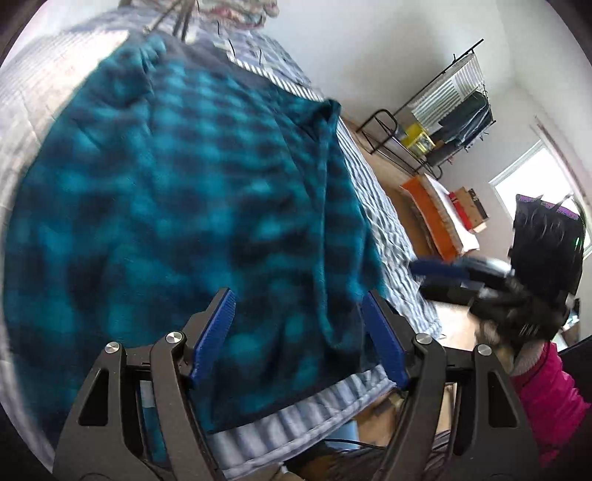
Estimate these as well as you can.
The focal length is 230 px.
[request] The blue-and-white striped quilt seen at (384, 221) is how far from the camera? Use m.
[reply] I'd say 0.425m.
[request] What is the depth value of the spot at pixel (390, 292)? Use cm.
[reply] Close to 32.0cm.
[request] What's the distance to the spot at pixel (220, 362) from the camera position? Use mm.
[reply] 136mm or so.
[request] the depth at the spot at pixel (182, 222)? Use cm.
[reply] The spot at pixel (182, 222) sits about 16.9cm away.
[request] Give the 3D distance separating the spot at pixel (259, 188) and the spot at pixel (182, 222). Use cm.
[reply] Looks like 10.2cm.
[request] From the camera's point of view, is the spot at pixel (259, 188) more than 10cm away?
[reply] Yes.
